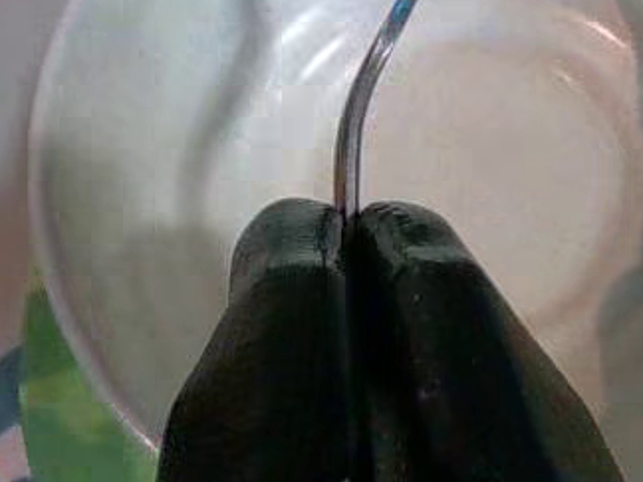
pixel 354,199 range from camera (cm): 12.8
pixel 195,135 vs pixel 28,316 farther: pixel 28,316
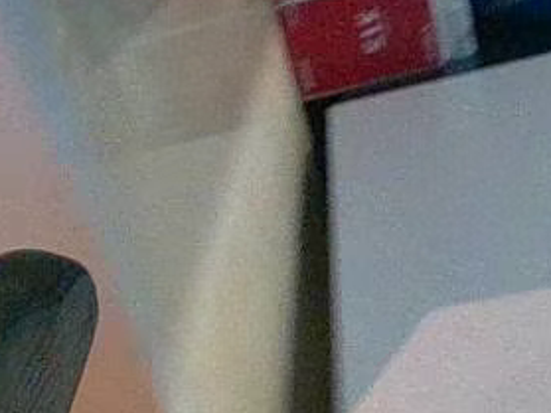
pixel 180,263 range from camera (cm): 30.9
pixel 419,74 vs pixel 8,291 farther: pixel 419,74
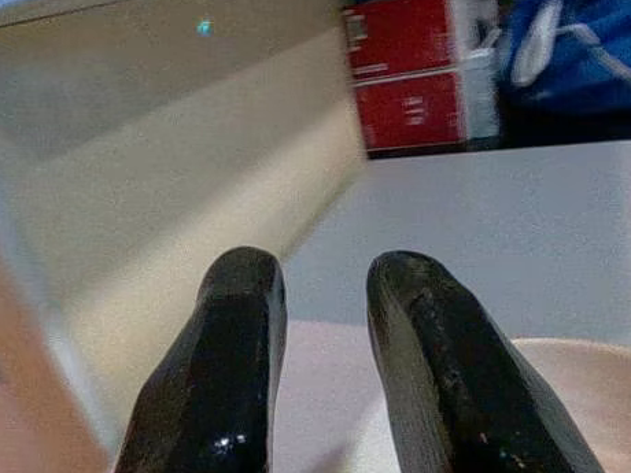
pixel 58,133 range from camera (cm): 35.2
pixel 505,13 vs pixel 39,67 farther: pixel 505,13
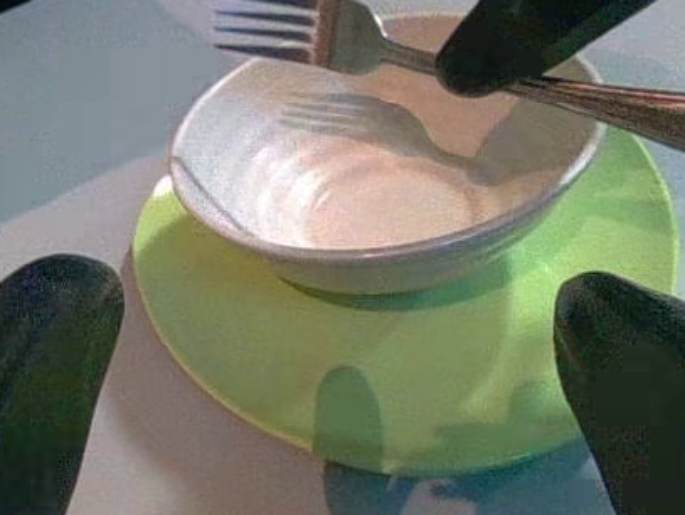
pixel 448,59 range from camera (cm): 21.3
